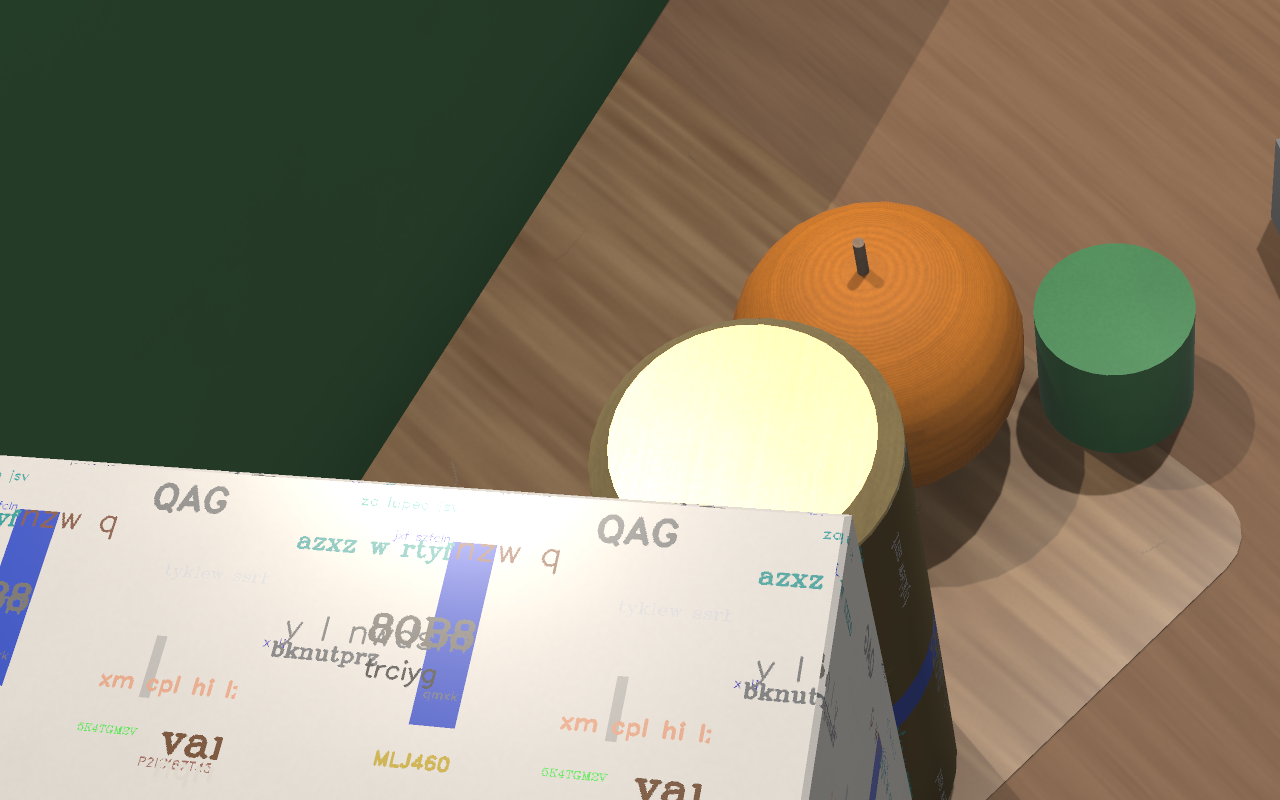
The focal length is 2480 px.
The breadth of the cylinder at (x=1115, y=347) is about 1.3 inches.
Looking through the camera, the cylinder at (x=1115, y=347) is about 20.6 inches away.
